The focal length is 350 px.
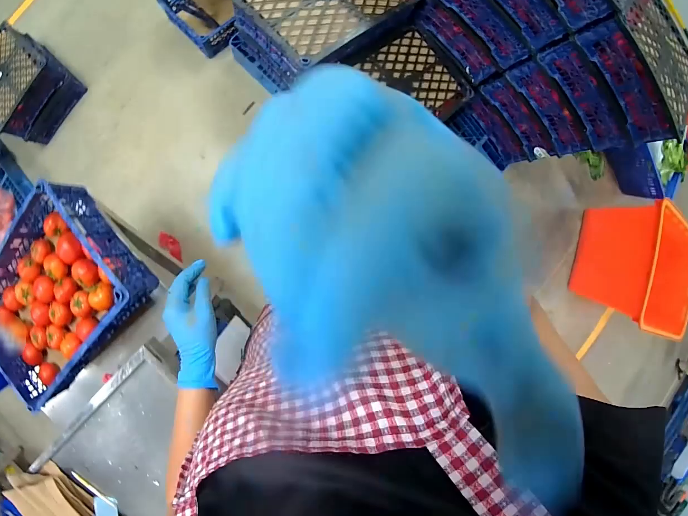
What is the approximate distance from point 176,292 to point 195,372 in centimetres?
10.6

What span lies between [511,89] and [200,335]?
3.739 feet

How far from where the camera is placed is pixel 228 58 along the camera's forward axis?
1.17 meters

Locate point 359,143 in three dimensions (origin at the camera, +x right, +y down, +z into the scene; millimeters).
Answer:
(56, -367, 1072)

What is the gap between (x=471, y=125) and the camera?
48.99 inches

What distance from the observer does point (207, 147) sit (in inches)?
50.48

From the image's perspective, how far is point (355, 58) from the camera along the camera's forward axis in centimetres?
96.4

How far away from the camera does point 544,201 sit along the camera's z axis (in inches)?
57.35

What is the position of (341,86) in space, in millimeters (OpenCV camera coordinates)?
(5, -550, 1011)

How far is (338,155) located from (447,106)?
421mm

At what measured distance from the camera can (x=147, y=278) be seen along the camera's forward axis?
0.68 meters

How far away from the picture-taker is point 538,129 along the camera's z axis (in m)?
1.00

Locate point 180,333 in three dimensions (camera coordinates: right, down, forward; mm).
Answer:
(-199, 95, 382)

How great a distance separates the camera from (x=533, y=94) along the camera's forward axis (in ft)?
2.87

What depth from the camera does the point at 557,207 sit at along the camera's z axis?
1466 mm
